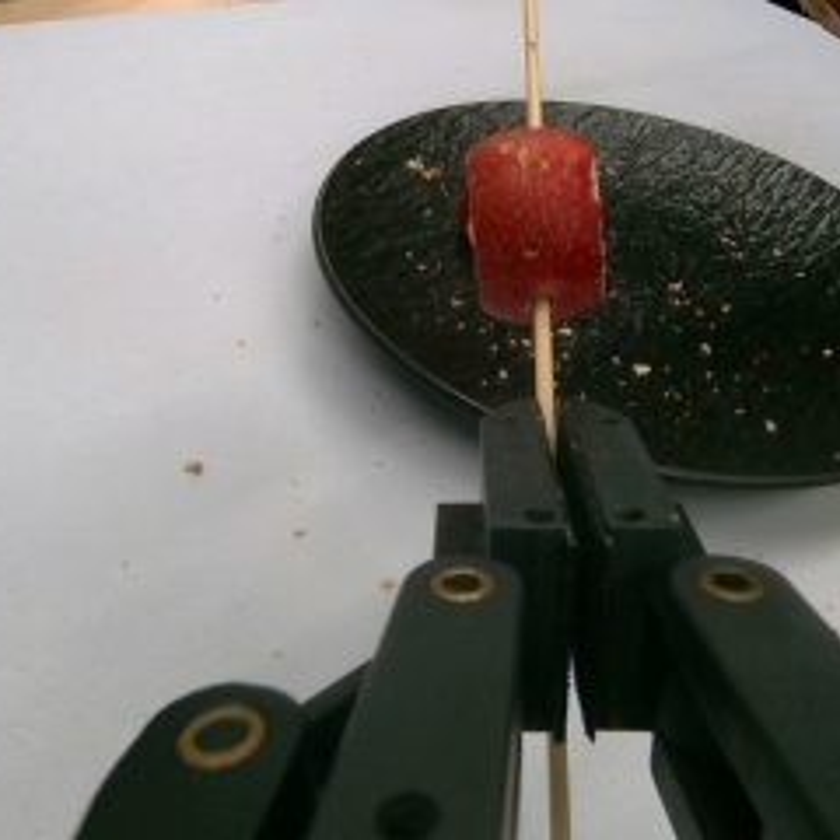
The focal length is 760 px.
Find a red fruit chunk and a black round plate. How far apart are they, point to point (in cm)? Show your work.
Red fruit chunk: at (533, 204), depth ≈ 9.6 cm
Black round plate: at (775, 348), depth ≈ 23.4 cm
Gap in the image plane ≈ 8.7 cm
Depth gap = 23.4 - 9.6 = 13.8 cm
Total distance = sqrt(gap in the image plane^2 + depth gap^2) = sqrt(8.7^2 + 13.8^2) = 16.3 cm
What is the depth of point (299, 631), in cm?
15.6
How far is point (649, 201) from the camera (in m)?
0.291
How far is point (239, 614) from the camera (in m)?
0.157
